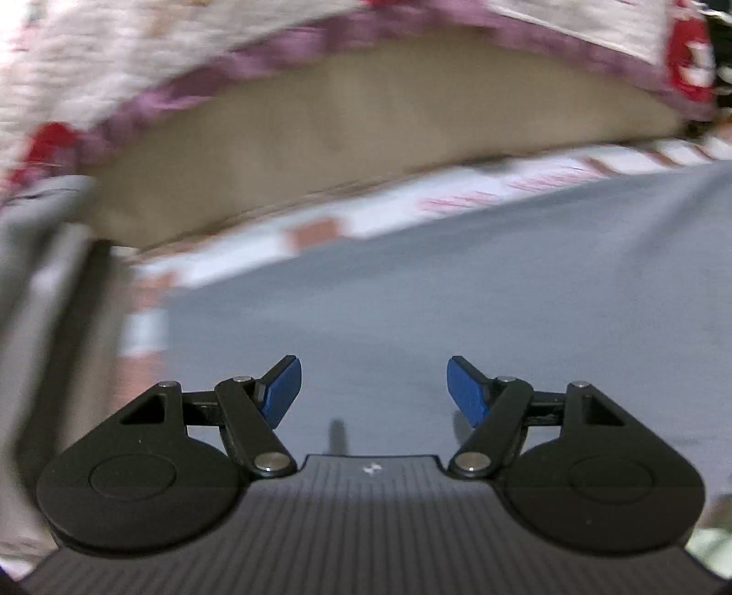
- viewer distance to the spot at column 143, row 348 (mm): 286
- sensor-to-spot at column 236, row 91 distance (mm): 346
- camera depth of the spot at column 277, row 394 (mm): 106
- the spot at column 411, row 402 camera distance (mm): 208
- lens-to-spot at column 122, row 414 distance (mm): 67
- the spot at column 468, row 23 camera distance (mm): 318
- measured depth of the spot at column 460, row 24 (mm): 319
